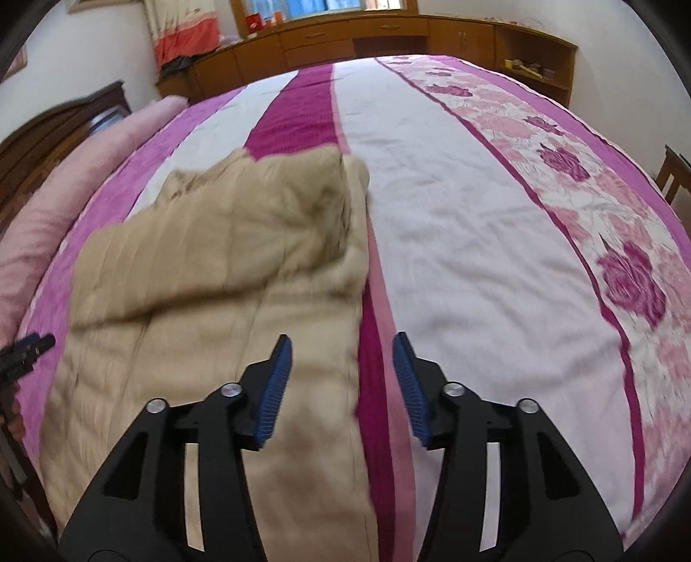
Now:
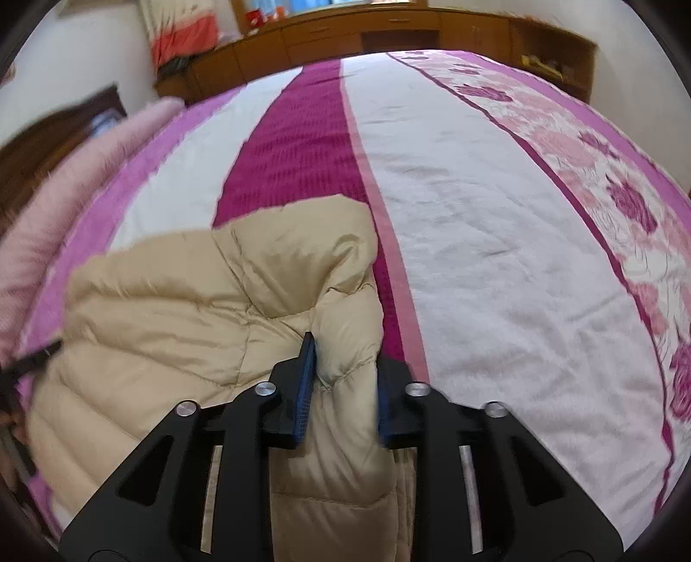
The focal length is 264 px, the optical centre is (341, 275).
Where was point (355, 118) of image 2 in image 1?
[340, 111]
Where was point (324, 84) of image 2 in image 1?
[317, 86]
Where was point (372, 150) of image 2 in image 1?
[350, 131]
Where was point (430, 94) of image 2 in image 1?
[402, 92]
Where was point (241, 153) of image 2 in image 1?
[250, 138]
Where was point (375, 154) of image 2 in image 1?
[351, 134]
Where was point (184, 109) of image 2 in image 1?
[187, 107]
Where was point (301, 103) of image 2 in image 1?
[297, 101]
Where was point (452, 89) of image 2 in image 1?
[422, 88]
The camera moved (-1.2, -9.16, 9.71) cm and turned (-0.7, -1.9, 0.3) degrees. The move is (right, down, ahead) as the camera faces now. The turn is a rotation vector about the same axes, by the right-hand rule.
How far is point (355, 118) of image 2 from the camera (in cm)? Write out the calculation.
Same point in image 1: (340, 111)
Lens distortion: too large to triangulate
Estimated depth ≈ 35.8 cm
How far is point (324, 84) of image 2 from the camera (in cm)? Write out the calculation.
Same point in image 1: (317, 86)
Lens distortion: too large to triangulate
Estimated depth ≈ 57.6 cm
